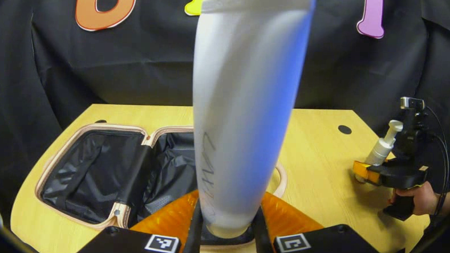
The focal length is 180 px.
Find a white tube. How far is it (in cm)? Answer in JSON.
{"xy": [246, 100], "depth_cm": 5.4}
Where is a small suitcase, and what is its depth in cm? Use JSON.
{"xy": [106, 174], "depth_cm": 28.6}
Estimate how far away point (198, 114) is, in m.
0.07
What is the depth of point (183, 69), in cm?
51.5
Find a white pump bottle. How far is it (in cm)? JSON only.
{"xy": [380, 151], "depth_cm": 28.4}
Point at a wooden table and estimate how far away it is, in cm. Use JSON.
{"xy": [317, 174], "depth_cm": 37.6}
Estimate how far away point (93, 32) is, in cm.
41.2
